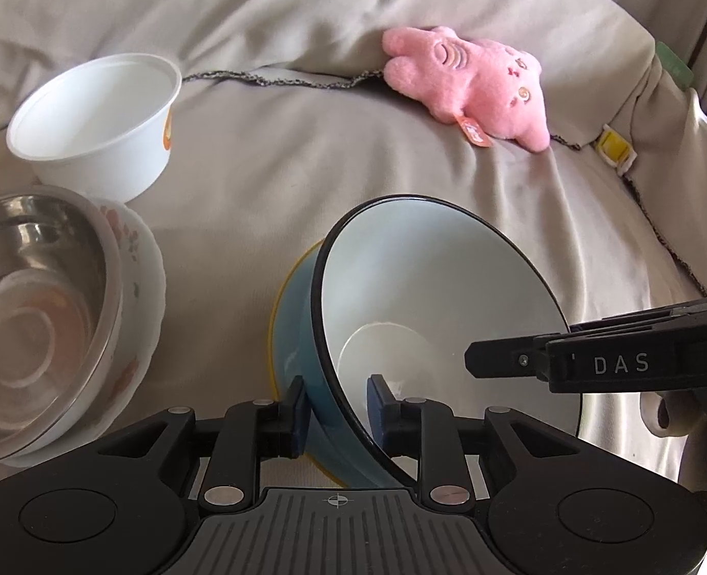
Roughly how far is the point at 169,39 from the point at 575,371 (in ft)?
1.630

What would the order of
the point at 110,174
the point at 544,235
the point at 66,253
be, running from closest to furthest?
the point at 66,253, the point at 110,174, the point at 544,235

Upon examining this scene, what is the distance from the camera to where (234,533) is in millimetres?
50

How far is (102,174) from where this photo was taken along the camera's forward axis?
214 mm

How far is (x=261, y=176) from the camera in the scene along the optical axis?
308mm

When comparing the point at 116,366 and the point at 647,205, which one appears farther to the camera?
the point at 647,205

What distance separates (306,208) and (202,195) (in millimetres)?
85

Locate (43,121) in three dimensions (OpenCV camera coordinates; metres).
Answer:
(-0.250, -0.137, 0.213)

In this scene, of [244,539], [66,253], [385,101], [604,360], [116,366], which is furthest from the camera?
[385,101]

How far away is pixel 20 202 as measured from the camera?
0.546ft

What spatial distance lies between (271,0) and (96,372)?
1.370ft

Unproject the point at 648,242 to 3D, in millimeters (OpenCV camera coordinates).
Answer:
(452, -70, 455)

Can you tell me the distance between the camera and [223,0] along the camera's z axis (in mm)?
331

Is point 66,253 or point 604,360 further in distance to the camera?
point 66,253

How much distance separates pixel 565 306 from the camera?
1.022 ft

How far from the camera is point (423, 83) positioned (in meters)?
0.403

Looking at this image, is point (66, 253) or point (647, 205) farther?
point (647, 205)

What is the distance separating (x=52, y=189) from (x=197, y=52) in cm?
29.1

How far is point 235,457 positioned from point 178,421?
0.022 meters

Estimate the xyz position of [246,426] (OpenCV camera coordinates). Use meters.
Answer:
(-0.025, 0.033, 0.085)

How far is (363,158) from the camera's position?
1.146 feet

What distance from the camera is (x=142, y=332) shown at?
0.183m

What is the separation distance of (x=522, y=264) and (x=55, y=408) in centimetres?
23.3
